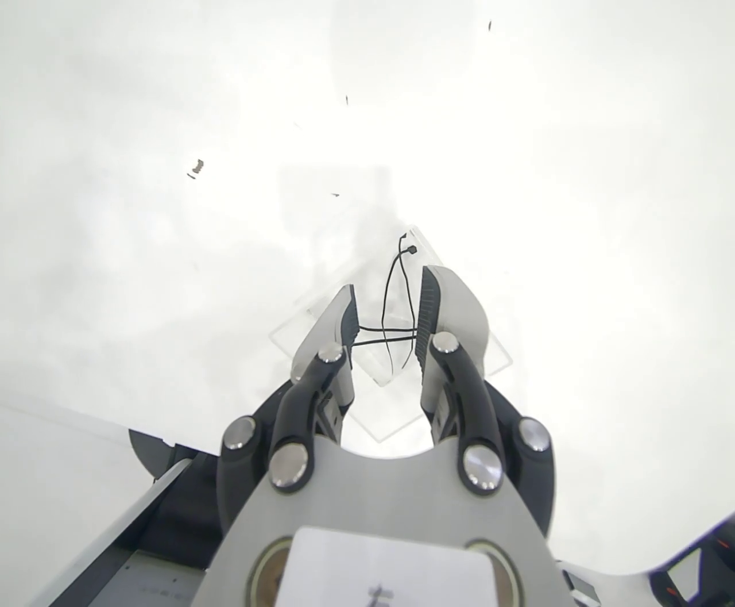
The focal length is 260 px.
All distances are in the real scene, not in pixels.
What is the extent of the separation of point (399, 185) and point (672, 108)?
0.486ft

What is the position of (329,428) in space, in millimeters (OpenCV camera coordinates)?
(-18, 43, 76)

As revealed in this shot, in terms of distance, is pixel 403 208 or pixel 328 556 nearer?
pixel 328 556

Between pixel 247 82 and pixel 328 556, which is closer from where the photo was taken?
pixel 328 556

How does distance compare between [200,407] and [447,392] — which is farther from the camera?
[200,407]

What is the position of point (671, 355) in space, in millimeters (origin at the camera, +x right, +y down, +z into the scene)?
(202, 51, 184)

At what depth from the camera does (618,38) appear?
0.125 m

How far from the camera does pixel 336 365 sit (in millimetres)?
82

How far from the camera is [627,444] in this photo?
21.1 cm

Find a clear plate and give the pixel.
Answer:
(376, 410)

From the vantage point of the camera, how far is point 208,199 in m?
0.146

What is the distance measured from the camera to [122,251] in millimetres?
155

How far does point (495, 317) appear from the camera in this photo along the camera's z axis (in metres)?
0.173

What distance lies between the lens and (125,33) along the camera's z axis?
0.122 metres

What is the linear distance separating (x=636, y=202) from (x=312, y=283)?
0.656 ft

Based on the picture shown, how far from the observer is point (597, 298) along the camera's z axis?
0.556ft

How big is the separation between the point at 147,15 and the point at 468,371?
21.2 cm

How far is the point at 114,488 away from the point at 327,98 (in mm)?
1811
